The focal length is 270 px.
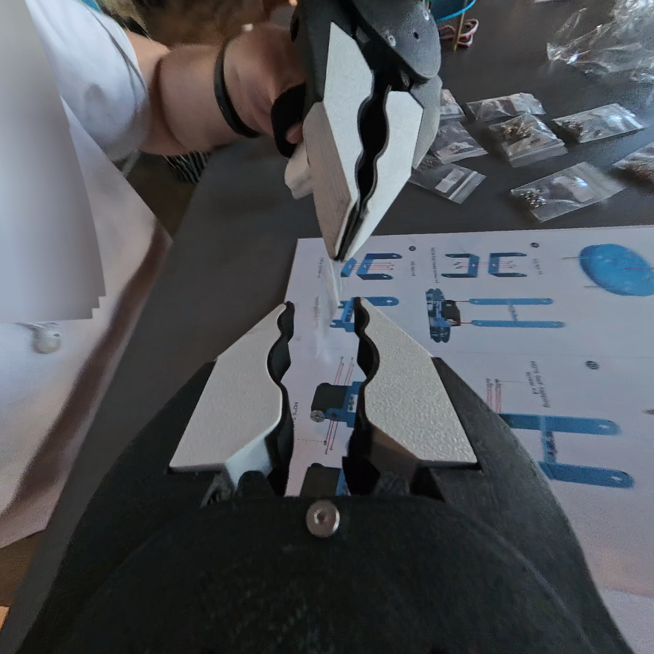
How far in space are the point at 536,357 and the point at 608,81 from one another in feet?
1.074

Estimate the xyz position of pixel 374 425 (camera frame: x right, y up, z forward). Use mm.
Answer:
(12, -26, 71)

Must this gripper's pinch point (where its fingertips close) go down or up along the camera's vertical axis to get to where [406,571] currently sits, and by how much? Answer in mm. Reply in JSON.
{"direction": "down", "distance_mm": 52}

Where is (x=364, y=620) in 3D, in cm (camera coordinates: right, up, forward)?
(0.5, -4.2, 3.9)

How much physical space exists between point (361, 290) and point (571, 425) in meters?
0.137

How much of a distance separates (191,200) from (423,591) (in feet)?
1.106

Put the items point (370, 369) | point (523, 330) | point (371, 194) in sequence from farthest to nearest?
point (523, 330) → point (371, 194) → point (370, 369)

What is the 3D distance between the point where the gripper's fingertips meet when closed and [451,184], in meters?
0.179

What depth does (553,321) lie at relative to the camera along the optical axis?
0.164 metres

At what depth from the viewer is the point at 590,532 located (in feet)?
0.376

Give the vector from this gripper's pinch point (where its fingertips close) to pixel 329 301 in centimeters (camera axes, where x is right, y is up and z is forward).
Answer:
(0.4, 0.6, 4.6)

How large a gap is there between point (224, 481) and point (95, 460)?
0.564 feet

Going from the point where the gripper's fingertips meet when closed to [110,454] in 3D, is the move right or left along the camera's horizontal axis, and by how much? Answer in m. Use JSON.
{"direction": "left", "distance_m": 0.135}

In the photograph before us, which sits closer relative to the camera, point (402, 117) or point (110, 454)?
point (402, 117)

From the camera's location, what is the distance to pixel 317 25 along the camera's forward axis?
0.118 m

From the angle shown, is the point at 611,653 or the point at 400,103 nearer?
the point at 611,653

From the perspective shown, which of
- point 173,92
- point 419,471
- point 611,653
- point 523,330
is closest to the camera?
point 611,653

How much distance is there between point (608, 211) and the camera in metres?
0.203

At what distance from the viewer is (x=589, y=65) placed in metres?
0.284

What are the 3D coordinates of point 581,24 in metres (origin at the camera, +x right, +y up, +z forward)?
(0.305, 0.364, 0.329)

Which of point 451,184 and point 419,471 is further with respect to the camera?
point 451,184

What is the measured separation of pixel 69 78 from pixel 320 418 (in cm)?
35.3

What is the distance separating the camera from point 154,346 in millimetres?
207

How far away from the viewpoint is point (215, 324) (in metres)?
0.208

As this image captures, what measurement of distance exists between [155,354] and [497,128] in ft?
1.191

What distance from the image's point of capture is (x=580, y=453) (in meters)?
0.126

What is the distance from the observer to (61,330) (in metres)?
0.202
